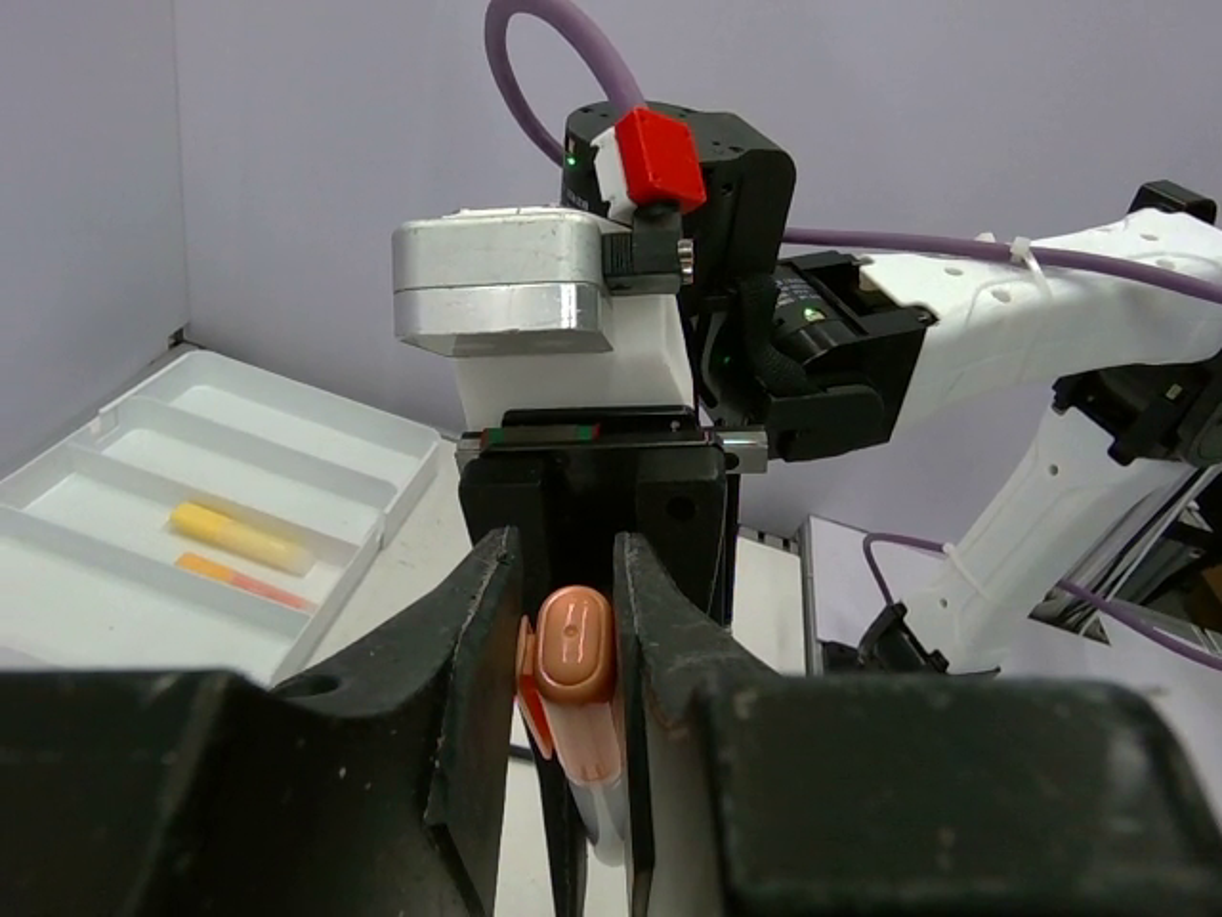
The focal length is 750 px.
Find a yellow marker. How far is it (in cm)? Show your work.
Location: (201, 524)
Opposite edges: (173, 513), (311, 564)
Span in pixels = sqrt((311 - 173)^2 + (564 - 513)^2) = 147 px
Actual span: about 11.7 cm
Distance = focal length * actual span / span in pixels = 750 * 11.7 / 147 = 59.7 cm
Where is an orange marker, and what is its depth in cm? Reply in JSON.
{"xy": [188, 562], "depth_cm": 56.8}
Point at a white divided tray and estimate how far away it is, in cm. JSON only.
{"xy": [302, 463], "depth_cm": 68.4}
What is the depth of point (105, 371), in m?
0.746
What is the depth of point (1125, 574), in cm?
75.9
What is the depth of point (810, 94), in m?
0.620
